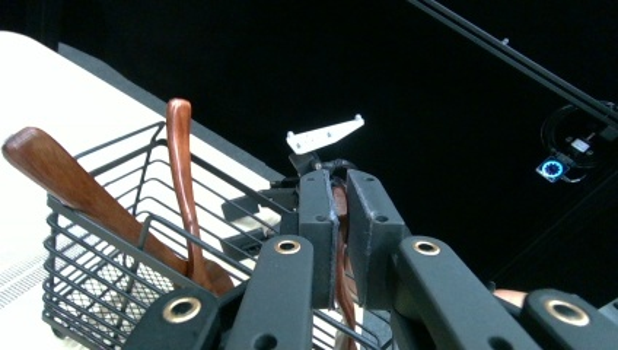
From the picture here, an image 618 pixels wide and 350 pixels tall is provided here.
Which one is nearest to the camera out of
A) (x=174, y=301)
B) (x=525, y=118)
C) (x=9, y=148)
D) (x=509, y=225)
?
(x=174, y=301)

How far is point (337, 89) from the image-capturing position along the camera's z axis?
3.996 ft

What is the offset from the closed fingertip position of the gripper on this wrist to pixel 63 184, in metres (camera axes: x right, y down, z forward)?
(-0.110, -0.004, 0.014)

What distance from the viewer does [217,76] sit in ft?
4.30

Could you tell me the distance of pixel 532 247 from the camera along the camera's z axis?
1.24 m

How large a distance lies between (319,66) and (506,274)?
115.7 cm

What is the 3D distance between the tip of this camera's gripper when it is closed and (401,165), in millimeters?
1239

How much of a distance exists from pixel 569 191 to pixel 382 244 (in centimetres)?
145.7

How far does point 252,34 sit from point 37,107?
96.4cm

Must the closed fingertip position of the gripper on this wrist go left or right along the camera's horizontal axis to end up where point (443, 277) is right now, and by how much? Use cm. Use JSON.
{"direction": "right", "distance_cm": 1.7}

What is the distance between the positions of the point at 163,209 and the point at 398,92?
1.02 metres

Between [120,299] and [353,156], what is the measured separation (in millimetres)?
1151

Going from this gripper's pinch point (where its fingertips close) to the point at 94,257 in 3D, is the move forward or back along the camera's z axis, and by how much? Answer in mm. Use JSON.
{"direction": "forward", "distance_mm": 145}

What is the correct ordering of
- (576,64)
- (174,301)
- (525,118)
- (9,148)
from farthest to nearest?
(525,118)
(576,64)
(9,148)
(174,301)

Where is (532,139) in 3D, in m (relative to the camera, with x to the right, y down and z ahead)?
(0.812, -0.131, 1.140)

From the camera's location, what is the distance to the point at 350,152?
52.03 inches

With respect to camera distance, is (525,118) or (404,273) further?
(525,118)

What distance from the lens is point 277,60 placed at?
4.012 ft

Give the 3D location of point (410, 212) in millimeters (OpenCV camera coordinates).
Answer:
(442, 161, 1381)

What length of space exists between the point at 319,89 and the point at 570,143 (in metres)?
0.91

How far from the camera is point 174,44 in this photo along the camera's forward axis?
50.70 inches

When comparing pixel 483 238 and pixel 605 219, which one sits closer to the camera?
pixel 605 219

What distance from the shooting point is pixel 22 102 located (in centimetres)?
35.0

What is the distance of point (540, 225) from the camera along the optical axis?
4.053 feet

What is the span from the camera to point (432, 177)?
1.29m

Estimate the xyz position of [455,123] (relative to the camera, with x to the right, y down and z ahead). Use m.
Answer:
(0.543, -0.193, 1.170)

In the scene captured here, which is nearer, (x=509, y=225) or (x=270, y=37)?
(x=270, y=37)
